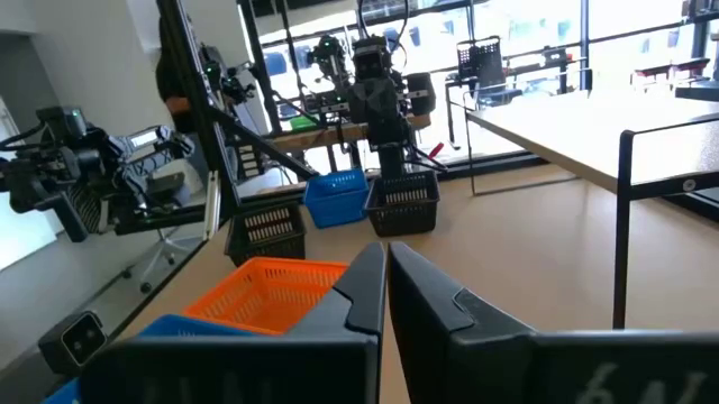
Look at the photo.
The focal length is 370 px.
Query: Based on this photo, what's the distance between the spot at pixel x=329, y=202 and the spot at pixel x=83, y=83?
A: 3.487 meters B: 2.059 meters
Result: A
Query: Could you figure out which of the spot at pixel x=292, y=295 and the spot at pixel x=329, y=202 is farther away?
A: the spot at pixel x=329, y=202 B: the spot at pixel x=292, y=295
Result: A
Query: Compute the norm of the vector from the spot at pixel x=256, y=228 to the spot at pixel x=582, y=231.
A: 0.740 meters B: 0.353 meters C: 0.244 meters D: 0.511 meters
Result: D
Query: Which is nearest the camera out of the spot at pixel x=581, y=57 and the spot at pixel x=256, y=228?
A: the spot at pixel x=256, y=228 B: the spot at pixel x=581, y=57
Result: A
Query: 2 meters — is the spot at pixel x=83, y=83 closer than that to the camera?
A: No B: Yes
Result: A
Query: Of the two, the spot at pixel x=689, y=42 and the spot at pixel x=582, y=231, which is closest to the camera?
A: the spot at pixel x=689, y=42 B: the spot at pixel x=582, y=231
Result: B
